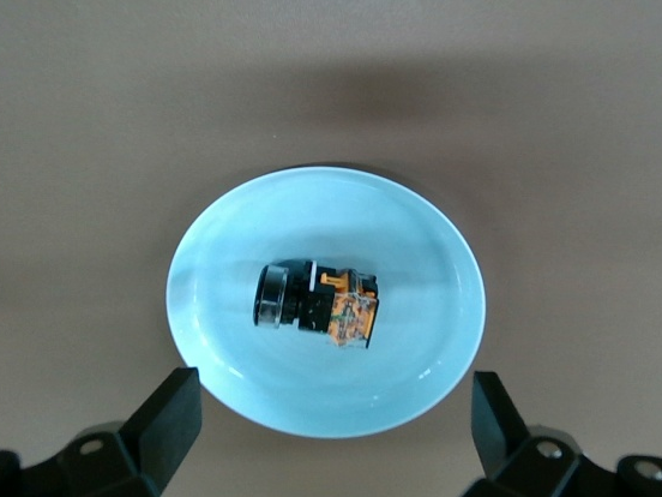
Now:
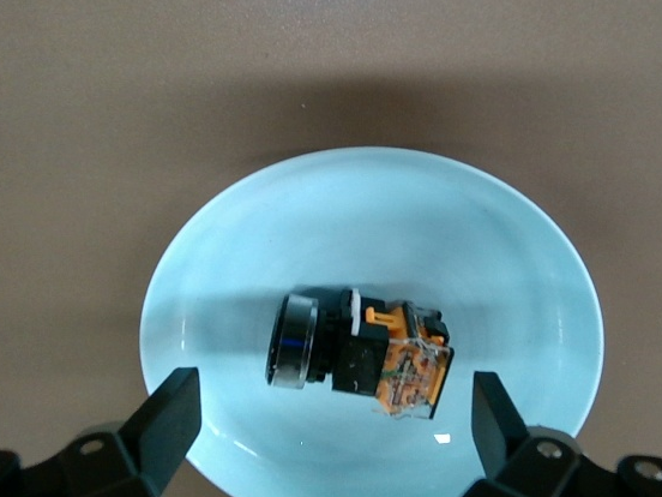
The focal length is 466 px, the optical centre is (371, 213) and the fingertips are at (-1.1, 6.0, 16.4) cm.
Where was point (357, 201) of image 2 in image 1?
[317, 199]
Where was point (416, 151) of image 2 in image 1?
[361, 171]
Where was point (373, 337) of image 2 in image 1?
[324, 292]
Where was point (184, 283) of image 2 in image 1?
[195, 259]
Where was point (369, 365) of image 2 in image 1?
[322, 311]
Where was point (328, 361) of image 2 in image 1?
[294, 309]
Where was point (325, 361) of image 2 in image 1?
[293, 309]
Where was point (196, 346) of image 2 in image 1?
[204, 299]
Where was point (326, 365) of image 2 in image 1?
[294, 311]
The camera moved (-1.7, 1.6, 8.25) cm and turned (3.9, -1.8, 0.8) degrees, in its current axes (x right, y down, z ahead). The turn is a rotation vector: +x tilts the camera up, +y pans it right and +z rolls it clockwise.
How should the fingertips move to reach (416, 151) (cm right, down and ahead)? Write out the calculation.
Same point in image 1: (361, 171)
Lens distortion: small
Without the rotation = (361, 171) rotated by (-3.9, 1.8, -0.8) degrees = (375, 203)
Parallax in y = 203 - 151 = 52 px
Pixels from centre = 203 - 213 = -10 px
Depth = (focal length * move down - pixels from centre * move ahead) / parallax = (466 * 1.6 - (-10) * 8.25) / 52 = (745.6 - (-82.5)) / 52 = 828.1 / 52 = 15.9 cm
Right of the camera = (x - centre x) * depth / focal length = (416 - 371) * 15.9 / 466 = 1.5 cm
Down from the camera = (y - centre y) * depth / focal length = (151 - 213) * 15.9 / 466 = -2.1 cm
Offset = (right, down, depth) - fingertips = (1.5, -2.1, 15.9) - (-1.1, 6.0, 16.4) = (2.6, -8.1, -0.5) cm
Between the fingers? no
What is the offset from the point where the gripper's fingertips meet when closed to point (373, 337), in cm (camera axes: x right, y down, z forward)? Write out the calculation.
Same point in image 1: (324, 292)
Lens distortion: small
Without the rotation = (324, 292) rotated by (-3.9, 1.8, -0.8) degrees = (340, 325)
Parallax in x = 340 - 373 = -33 px
Pixels from centre = 340 - 371 = -31 px
Depth = (focal length * move right - pixels from centre * move ahead) / parallax = (466 * (-1.7) - (-31) * 8.25) / (-33) = (-792.2 - (-255.75)) / (-33) = -536.45 / (-33) = 16.3 cm
Right of the camera = (x - centre x) * depth / focal length = (373 - 371) * 16.3 / 466 = 0.1 cm
Down from the camera = (y - centre y) * depth / focal length = (337 - 213) * 16.3 / 466 = 4.3 cm
Offset = (right, down, depth) - fingertips = (0.1, 4.3, 16.3) - (-1.1, 6.0, 16.4) = (1.2, -1.7, -0.1) cm
Between the fingers? maybe
